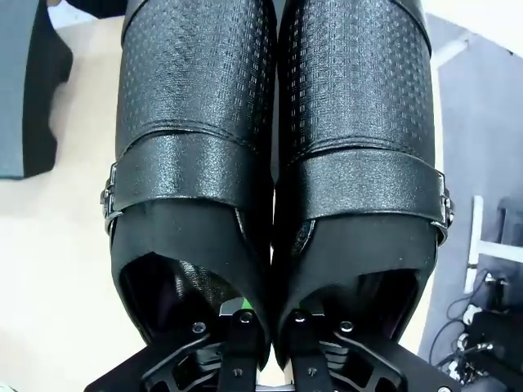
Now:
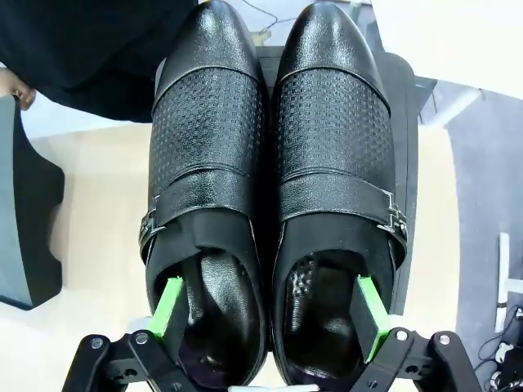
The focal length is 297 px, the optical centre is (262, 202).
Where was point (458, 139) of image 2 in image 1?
[441, 100]
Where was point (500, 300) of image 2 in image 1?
[471, 261]
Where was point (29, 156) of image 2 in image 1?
[46, 31]
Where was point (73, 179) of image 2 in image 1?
[81, 61]
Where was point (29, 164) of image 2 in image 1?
[44, 38]
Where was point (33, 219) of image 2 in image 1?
[38, 90]
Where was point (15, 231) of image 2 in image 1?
[21, 95]
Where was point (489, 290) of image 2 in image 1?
[460, 250]
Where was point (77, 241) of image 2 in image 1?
[77, 117]
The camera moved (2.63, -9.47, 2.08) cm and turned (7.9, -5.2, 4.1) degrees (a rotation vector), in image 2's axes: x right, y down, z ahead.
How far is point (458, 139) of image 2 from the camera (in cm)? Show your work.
Match in image 1: (441, 100)
Lens distortion: too large to triangulate
Depth: about 110.8 cm
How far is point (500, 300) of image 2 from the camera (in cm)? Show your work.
Match in image 1: (471, 261)
Lens distortion: too large to triangulate
Depth: about 98.3 cm
